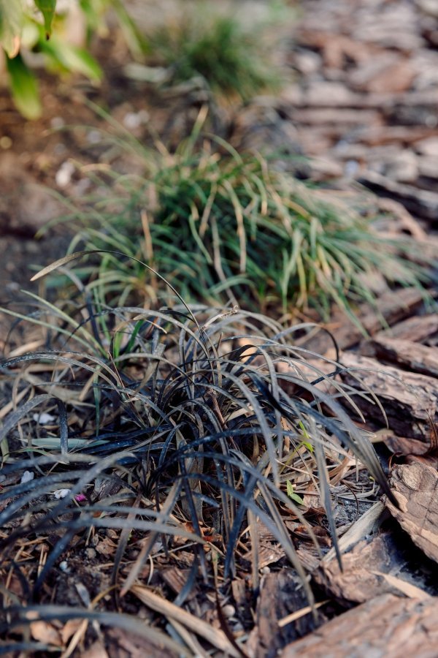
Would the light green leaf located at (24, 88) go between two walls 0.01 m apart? Nope
